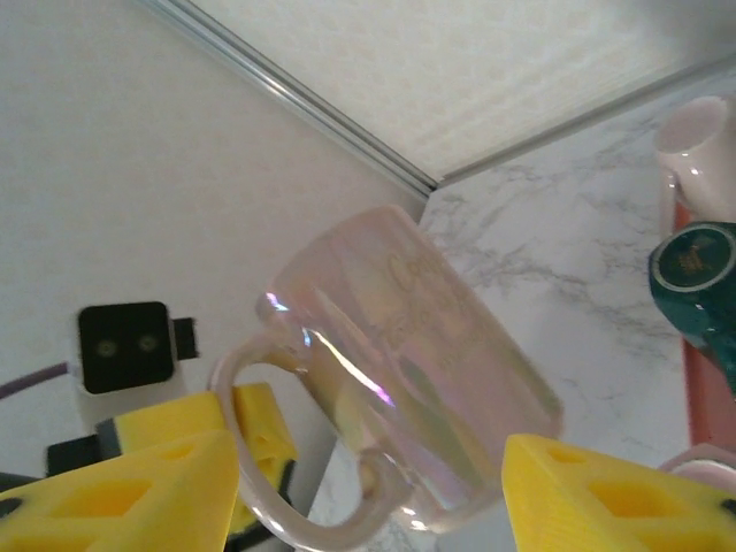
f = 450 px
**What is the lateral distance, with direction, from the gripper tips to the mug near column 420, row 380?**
1.7 centimetres to the right

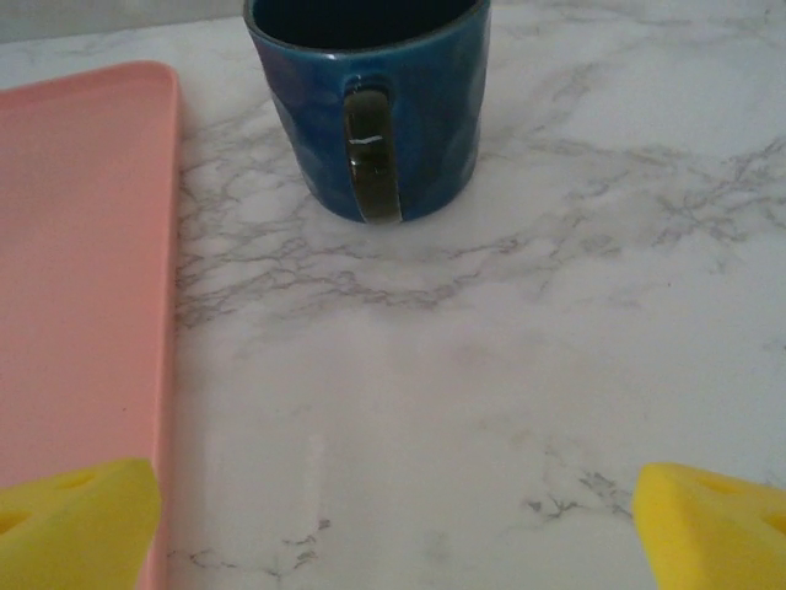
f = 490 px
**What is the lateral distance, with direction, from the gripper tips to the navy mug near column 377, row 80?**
0.6 centimetres to the left

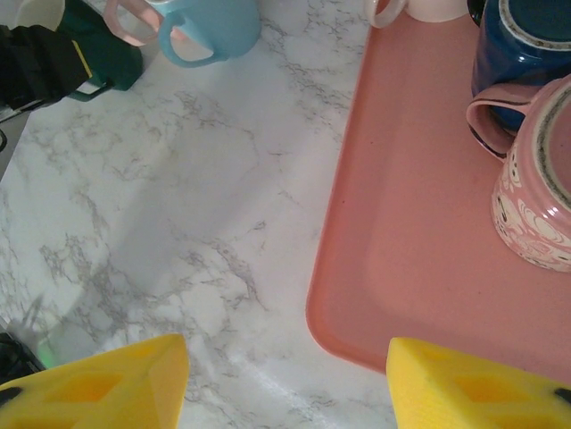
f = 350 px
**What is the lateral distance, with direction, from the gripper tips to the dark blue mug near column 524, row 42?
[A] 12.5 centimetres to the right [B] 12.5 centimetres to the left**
A

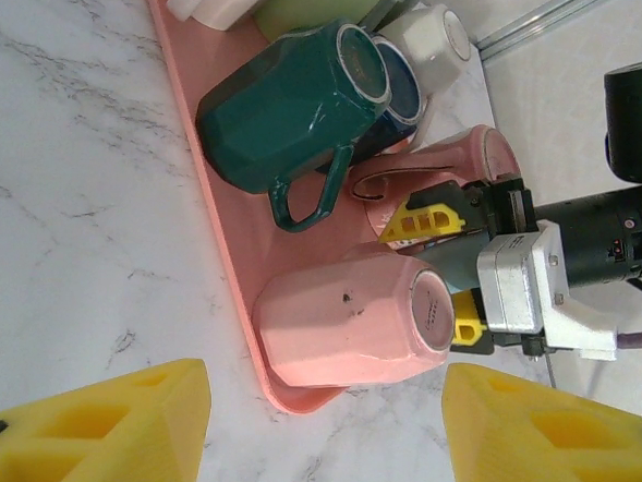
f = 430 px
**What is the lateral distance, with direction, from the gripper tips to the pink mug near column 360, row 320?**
1.7 centimetres to the right

